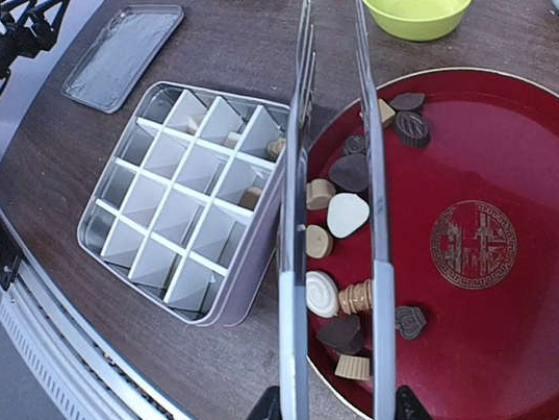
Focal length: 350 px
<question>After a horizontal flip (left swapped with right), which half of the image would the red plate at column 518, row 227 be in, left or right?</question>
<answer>left</answer>
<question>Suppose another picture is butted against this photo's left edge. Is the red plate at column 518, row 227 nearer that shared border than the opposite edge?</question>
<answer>no</answer>
